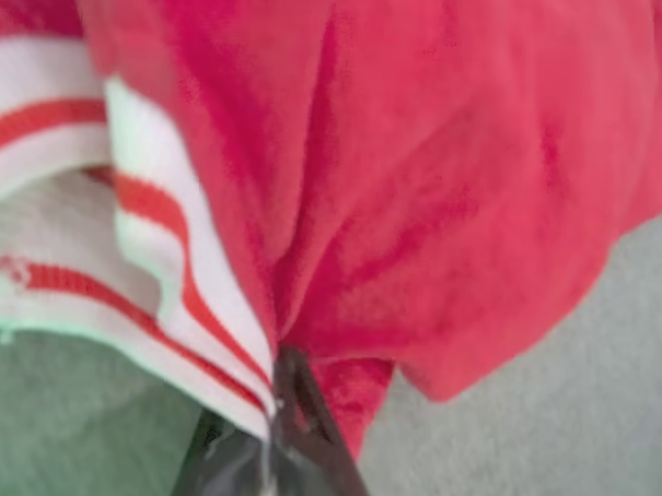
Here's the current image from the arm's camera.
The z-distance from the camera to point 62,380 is 9 cm.
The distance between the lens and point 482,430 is 16 cm.
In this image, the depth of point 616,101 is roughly 17 cm.
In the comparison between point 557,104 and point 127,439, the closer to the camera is point 127,439.
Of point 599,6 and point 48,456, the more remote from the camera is point 599,6.
